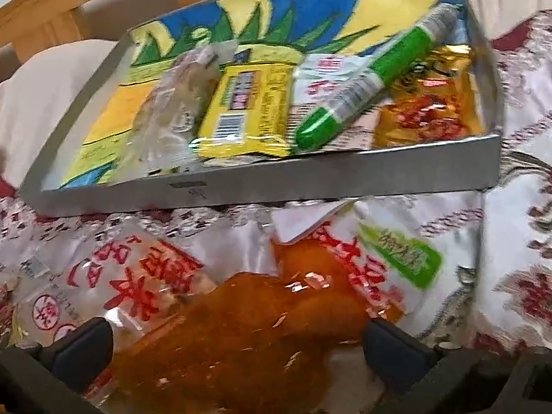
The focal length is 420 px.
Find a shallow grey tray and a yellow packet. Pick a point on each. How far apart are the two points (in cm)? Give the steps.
Shallow grey tray: at (462, 165), depth ≈ 16.6 cm
Yellow packet: at (247, 115), depth ≈ 24.7 cm
Difference across the image ≈ 10.3 cm
Depth difference = 24.7 − 16.6 = 8.1 cm
Straight-line distance = √(difference across the image² + depth difference²) = √(10.3² + 8.1²) = 13.1 cm
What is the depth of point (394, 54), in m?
0.212
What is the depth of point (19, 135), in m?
0.401
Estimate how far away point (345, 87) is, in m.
0.216
